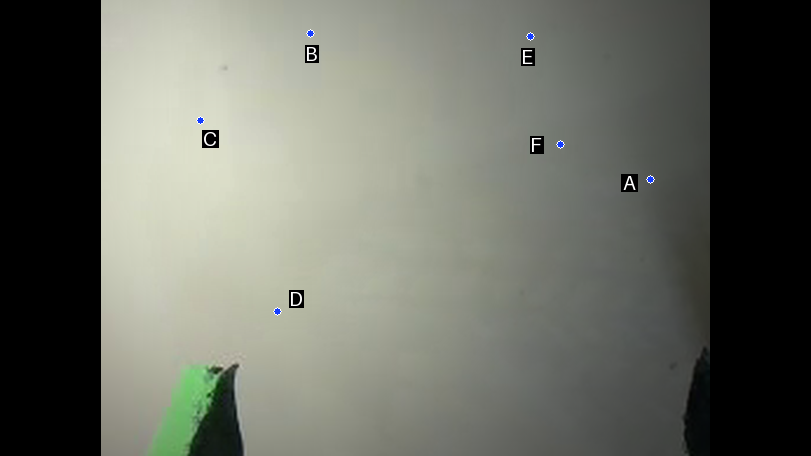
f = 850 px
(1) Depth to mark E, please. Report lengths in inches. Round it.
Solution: 13 inches
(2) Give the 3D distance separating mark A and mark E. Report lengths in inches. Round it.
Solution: 3 inches
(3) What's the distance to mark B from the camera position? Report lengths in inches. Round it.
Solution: 13 inches
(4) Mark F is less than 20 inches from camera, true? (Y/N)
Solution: Y
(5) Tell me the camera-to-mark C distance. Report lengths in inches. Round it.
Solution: 13 inches
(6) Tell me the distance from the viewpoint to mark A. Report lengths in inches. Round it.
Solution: 13 inches
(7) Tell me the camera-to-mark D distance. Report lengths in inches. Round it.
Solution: 13 inches
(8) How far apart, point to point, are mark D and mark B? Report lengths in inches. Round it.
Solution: 4 inches
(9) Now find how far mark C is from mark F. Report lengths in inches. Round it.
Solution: 6 inches
